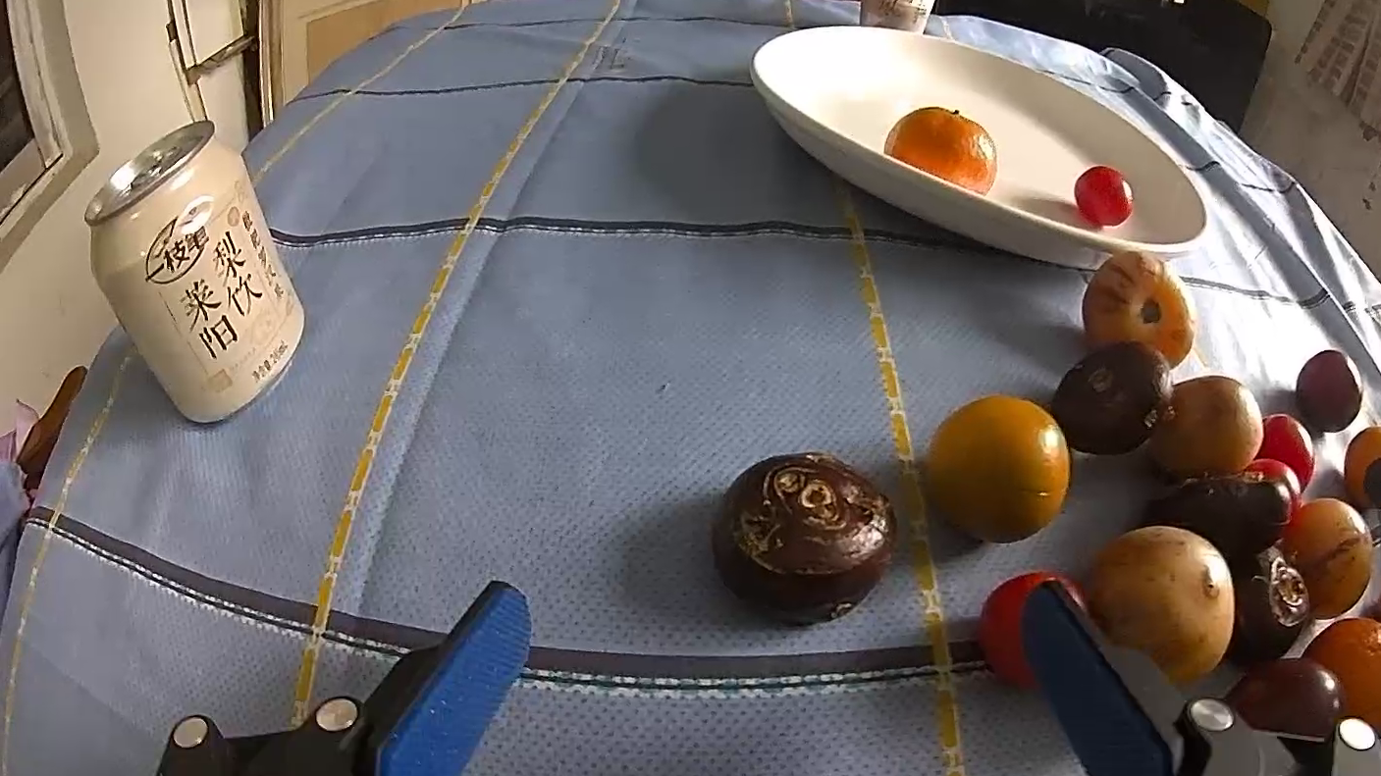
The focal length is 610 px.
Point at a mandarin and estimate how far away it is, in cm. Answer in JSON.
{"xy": [942, 148], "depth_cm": 21.1}
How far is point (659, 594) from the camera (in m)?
0.138
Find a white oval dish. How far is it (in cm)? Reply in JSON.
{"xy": [813, 89], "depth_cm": 30.0}
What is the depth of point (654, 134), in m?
0.274
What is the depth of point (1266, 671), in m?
0.119
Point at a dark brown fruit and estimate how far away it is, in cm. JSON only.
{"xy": [805, 536], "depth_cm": 13.0}
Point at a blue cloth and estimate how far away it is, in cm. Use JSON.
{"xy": [587, 325], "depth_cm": 18.9}
